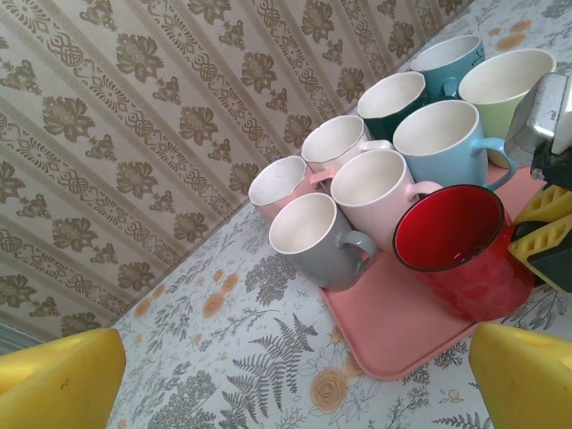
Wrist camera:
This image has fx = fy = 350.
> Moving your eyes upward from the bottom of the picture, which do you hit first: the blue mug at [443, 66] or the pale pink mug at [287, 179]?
The pale pink mug.
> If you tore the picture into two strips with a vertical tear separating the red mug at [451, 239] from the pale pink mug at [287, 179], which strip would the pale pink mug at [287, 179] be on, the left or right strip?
Left.
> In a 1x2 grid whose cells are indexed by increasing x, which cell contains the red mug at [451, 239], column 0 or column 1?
Column 1.
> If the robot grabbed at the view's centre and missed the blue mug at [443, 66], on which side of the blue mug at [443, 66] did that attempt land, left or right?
Left.
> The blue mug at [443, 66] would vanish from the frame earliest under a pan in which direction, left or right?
Left.
